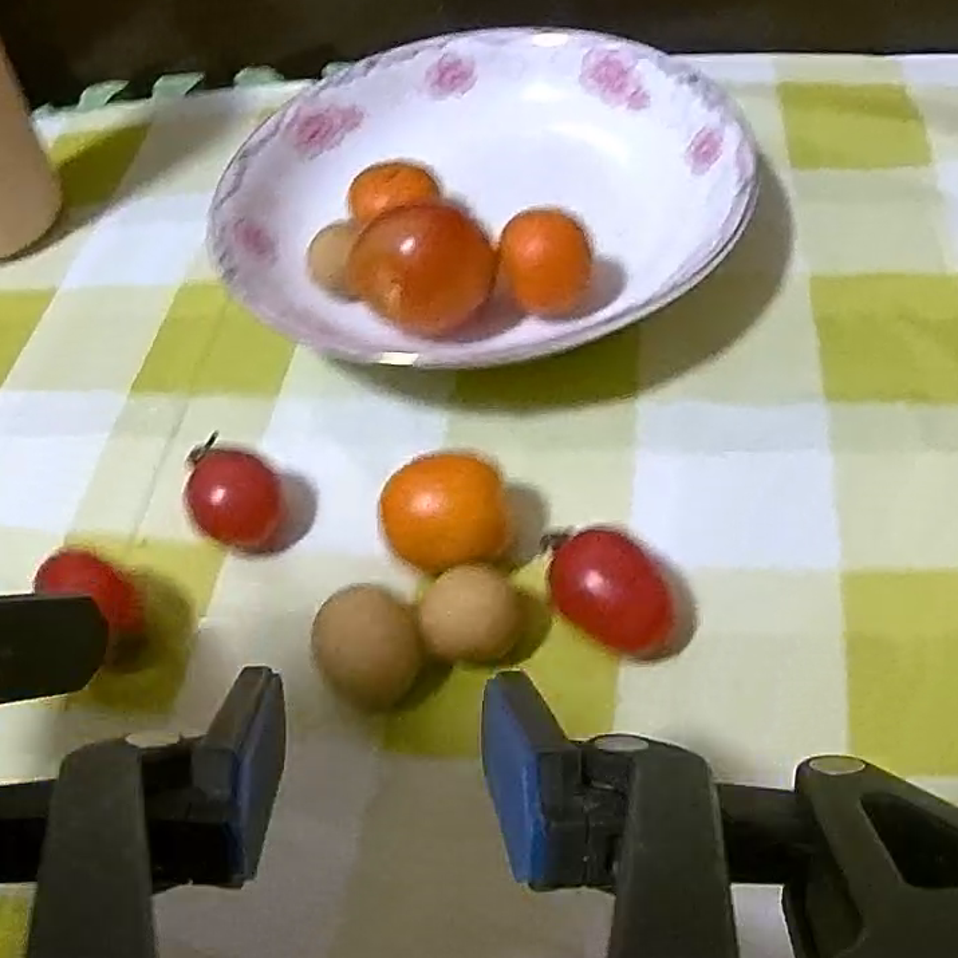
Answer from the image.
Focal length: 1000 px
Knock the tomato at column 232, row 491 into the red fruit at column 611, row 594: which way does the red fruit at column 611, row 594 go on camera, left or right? Right
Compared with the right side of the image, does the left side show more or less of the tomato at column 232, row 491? More
